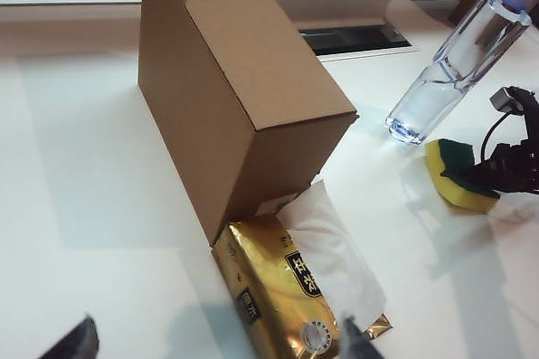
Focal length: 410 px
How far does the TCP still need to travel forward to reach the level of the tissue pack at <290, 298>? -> 17.1 centimeters
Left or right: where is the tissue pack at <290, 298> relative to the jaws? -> right
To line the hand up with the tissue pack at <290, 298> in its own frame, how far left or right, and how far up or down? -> right 3.4 centimeters, then down 16.9 centimeters
